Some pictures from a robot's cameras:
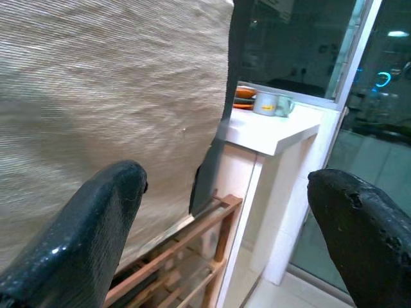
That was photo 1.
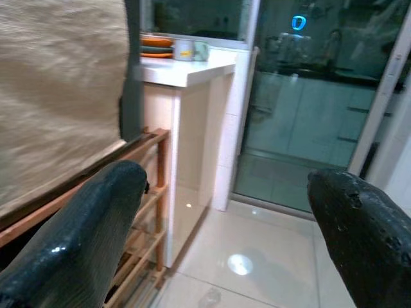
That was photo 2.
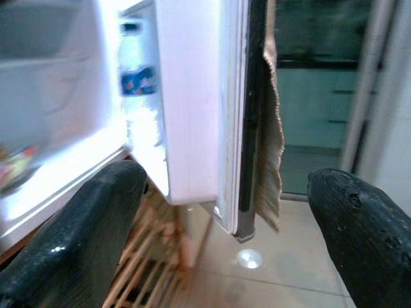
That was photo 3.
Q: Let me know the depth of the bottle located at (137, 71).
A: around 46.2 cm
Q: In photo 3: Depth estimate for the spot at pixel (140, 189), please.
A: around 9.4 cm
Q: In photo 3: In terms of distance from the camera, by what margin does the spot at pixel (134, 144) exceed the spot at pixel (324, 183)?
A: around 42.3 cm
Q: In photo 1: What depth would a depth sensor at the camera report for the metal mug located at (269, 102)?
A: around 88.6 cm
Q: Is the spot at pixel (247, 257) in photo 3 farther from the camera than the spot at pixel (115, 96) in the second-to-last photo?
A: yes
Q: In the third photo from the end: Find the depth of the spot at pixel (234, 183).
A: around 62.4 cm
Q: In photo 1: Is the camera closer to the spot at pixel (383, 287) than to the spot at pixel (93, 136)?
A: yes
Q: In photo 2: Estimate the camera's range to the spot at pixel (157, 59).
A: around 91.7 cm
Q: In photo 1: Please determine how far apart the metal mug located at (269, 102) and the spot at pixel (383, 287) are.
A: around 86.3 cm
